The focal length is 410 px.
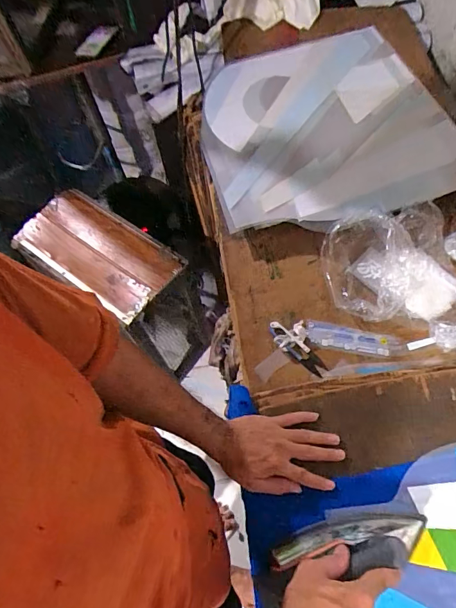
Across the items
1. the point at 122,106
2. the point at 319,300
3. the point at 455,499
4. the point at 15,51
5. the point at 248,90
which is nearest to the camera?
the point at 455,499

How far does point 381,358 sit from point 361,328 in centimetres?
6.1

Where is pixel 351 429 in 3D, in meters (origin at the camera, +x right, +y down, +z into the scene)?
(0.183, 0.185, 0.601)

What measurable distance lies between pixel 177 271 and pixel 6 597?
2.839ft

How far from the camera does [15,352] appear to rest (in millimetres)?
284

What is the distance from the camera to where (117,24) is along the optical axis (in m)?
1.27

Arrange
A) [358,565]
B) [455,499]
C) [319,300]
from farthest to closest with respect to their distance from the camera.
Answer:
1. [319,300]
2. [455,499]
3. [358,565]

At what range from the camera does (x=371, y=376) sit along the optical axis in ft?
2.14

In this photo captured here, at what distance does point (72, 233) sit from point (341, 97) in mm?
776

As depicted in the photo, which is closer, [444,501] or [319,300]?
[444,501]

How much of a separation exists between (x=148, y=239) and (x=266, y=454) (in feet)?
2.40

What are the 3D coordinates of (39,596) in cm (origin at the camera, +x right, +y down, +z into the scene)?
(-10.7, 16.7, 23.1)

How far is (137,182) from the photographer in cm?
165.0

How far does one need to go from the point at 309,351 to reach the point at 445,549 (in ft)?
1.06

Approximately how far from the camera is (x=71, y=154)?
157.5 cm

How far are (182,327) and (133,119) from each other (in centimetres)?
93.5

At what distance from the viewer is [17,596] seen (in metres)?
0.22

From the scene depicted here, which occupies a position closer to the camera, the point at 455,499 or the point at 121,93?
the point at 455,499

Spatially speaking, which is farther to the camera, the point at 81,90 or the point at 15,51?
the point at 81,90

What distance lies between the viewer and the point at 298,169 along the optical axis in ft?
2.60

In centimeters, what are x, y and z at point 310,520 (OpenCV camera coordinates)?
(11.2, 29.3, 55.0)

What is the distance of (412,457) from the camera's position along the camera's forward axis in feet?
1.90

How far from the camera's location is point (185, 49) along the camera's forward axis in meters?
1.00
